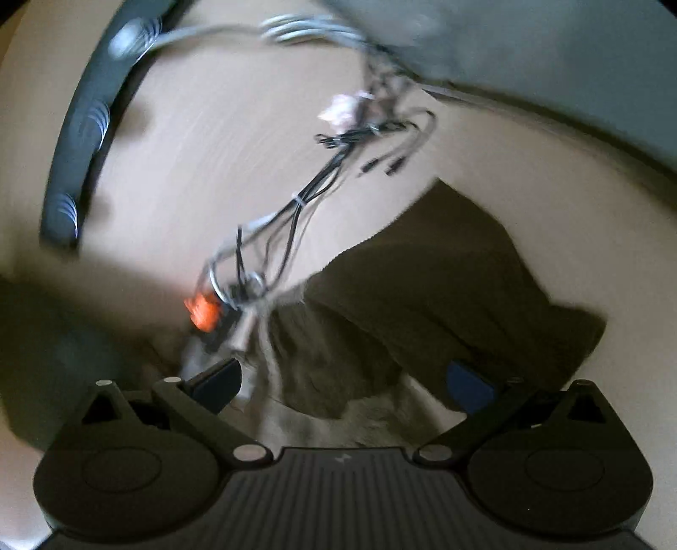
Ranking the surface at 422,28 and the surface at 540,109 by distance from the camera, which comes out farther?
Answer:
surface at 422,28
Camera distance of the surface at 482,377? Answer in millimetres. Just the number.
Answer:
96
I need the actual distance from the surface at 540,109 to the surface at 584,232, not the on-screen one. Answer in millimetres. Just the number.
Answer:
78
What's the depth of the surface at 253,193 in this frame? Answer in millimetres. Just the number.
Answer:
399
